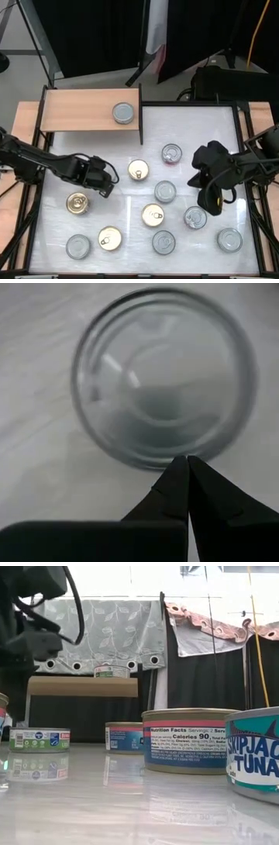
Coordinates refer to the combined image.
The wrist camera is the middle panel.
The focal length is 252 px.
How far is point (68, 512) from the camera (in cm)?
15.0
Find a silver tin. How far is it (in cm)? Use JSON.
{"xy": [164, 375], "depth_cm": 14.7}
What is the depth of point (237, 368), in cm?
15.0
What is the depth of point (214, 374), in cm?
14.9
